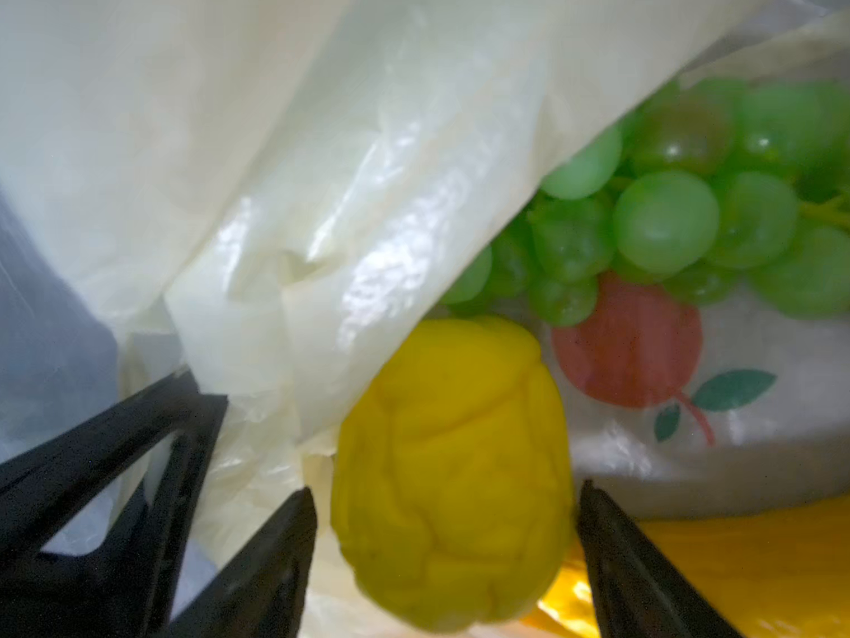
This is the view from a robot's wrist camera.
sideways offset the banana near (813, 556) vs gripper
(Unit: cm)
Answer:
9.2 cm right
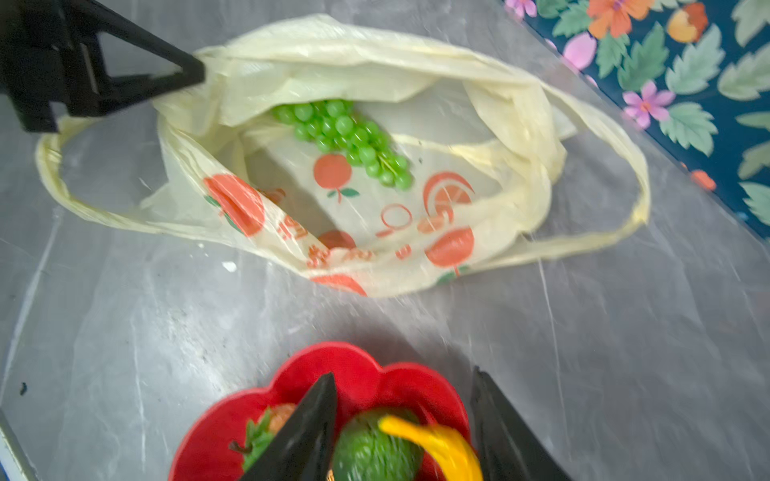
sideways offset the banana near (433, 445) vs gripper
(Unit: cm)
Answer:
2.5 cm right
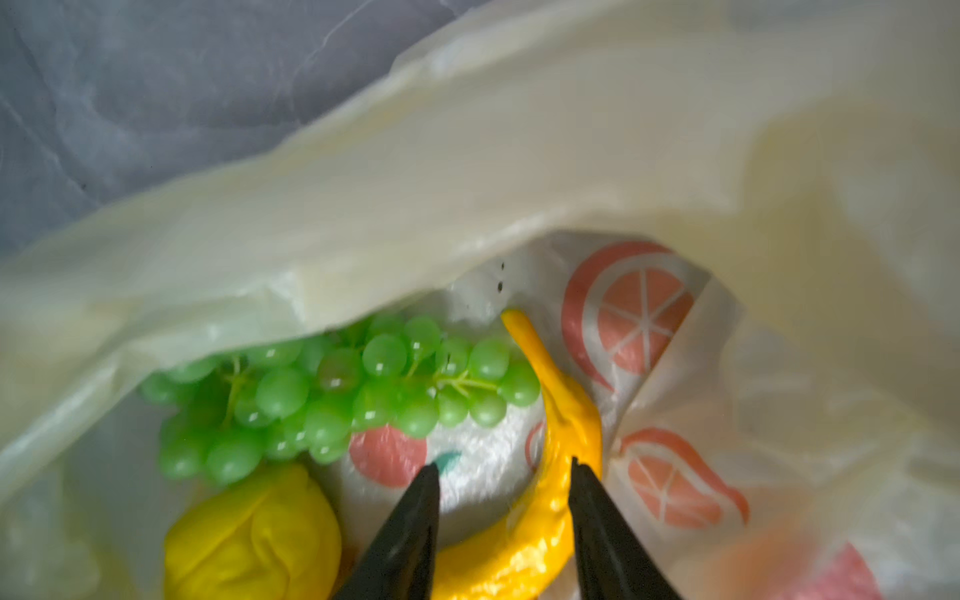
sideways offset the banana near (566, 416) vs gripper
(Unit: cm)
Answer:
3.0 cm right
